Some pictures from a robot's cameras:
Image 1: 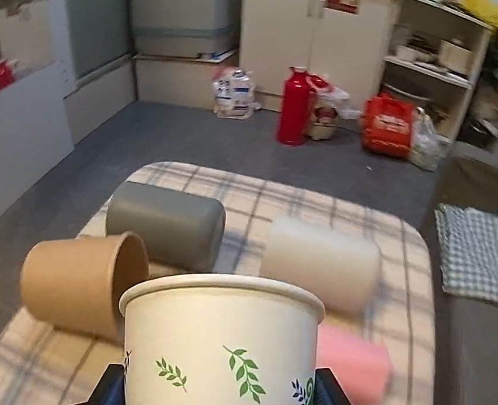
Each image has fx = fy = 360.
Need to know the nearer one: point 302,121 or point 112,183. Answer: Point 112,183.
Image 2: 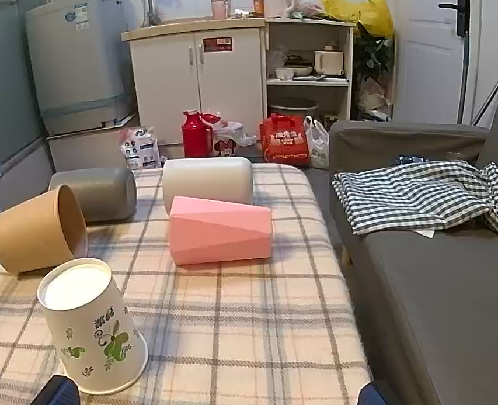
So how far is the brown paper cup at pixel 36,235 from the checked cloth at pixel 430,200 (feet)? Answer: ~2.8 ft.
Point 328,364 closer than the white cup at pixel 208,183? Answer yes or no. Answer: Yes.
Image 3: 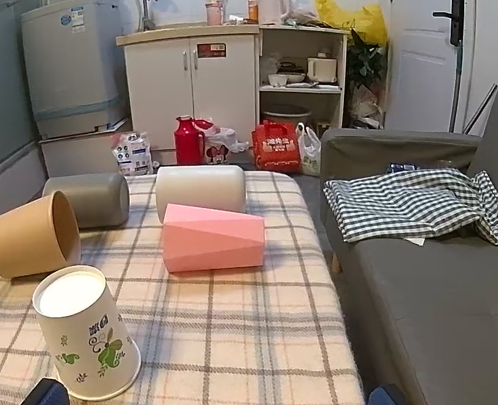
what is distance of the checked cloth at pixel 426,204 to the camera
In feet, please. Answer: ~2.8 ft.
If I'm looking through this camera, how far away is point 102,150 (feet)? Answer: ~6.3 ft.
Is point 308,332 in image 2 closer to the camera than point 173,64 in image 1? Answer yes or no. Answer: Yes.
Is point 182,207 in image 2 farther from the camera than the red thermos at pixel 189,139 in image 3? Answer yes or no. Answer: No.
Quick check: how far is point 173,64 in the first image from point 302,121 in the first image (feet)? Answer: ~2.5 ft.
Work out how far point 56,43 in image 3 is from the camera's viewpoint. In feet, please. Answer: ~5.3 ft.
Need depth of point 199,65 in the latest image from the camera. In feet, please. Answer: ~6.1 ft.
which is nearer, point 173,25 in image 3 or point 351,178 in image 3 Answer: Point 351,178 in image 3.
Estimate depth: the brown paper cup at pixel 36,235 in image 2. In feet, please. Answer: ~1.0 ft.
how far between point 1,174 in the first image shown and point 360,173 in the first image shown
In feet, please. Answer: ~4.8 ft.
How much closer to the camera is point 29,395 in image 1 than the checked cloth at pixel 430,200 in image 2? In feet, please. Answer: 2.0 ft.
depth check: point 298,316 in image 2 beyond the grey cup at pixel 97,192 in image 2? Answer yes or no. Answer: No.
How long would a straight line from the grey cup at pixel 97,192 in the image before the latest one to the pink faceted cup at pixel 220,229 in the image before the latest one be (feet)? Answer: ~0.6 ft.
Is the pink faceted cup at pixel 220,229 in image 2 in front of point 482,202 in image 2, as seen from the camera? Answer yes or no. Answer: Yes.
